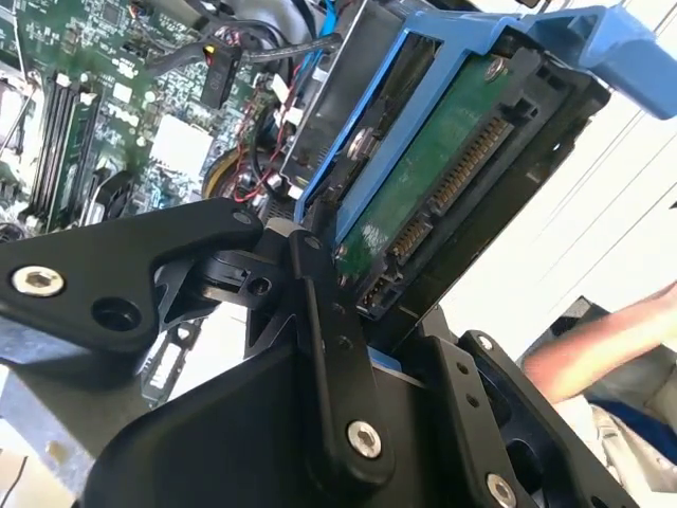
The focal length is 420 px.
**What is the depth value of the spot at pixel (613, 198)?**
around 425 mm

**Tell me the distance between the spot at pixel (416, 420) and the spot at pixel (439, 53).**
around 98 mm

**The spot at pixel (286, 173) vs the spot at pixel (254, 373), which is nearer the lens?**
the spot at pixel (254, 373)

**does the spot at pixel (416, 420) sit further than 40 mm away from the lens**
yes

